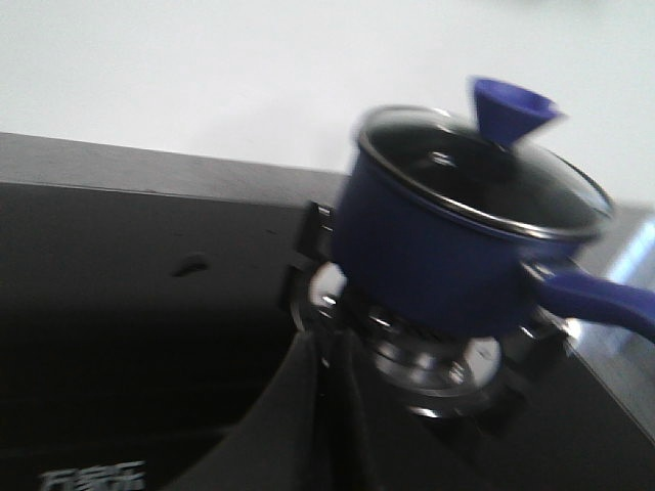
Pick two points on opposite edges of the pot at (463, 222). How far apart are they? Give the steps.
Actual size ~ 16.9 cm
Edges: (337, 205), (612, 211)
Size in the image = sqrt((612 - 337)**2 + (211 - 205)**2) = 275 px
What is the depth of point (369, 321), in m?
0.339
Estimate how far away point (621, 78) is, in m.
0.670
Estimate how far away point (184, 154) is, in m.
0.544
